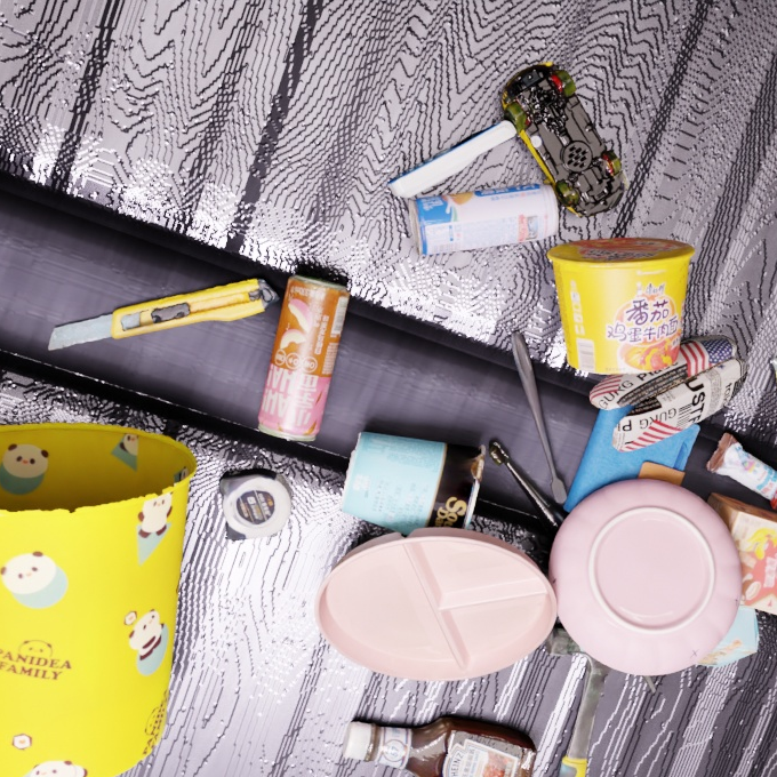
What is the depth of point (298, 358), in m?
0.942
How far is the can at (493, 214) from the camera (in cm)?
98.8
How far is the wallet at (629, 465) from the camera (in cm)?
107.6
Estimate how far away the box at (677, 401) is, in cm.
104.4
